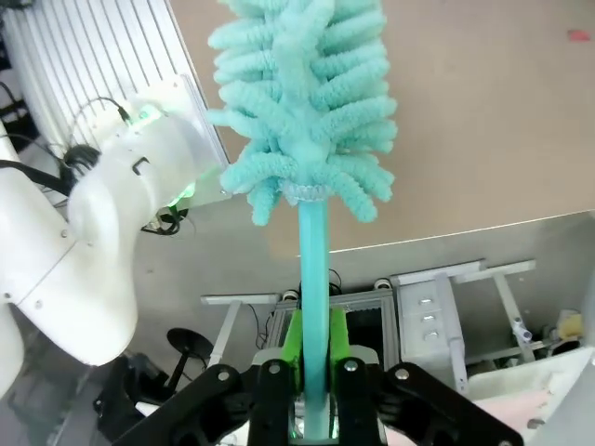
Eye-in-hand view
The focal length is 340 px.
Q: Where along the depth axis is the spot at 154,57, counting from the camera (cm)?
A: 47.4 cm
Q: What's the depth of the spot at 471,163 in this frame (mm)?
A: 369 mm
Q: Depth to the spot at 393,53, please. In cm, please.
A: 31.3 cm
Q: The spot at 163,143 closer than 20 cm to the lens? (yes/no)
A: no
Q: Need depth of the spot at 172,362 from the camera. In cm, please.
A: 243.2 cm
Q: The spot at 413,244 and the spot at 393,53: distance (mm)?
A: 1254 mm
